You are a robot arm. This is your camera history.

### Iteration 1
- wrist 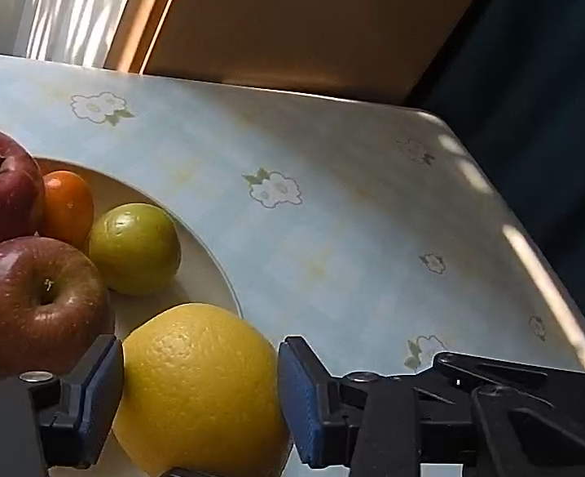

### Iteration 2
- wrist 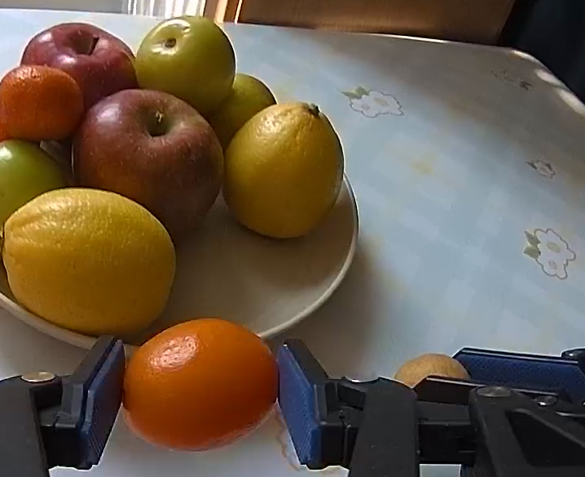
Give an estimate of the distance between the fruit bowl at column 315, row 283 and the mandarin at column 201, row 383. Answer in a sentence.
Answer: The real-world distance between the fruit bowl at column 315, row 283 and the mandarin at column 201, row 383 is approximately 5.5 in.
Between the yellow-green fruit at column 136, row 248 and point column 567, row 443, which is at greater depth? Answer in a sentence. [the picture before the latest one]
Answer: When the yellow-green fruit at column 136, row 248 and point column 567, row 443 are compared by camera distance, the farther is the yellow-green fruit at column 136, row 248.
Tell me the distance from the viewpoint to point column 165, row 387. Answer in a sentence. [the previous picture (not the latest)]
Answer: The z-distance from the camera to point column 165, row 387 is 5.8 in.
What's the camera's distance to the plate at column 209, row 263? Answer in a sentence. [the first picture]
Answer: The camera's distance to the plate at column 209, row 263 comes out to 12.8 in.
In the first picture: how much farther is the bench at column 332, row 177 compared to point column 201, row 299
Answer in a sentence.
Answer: The difference in camera distance, the bench at column 332, row 177 minus point column 201, row 299, is 6.3 in.
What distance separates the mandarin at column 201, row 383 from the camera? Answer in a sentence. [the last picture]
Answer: Relative to the camera, the mandarin at column 201, row 383 sits at a depth of 5.3 in.
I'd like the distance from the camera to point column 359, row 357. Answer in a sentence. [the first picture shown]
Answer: Relative to the camera, point column 359, row 357 sits at a depth of 14.5 in.
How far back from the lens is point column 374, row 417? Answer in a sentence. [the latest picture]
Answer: The range from the camera to point column 374, row 417 is 3.7 in.
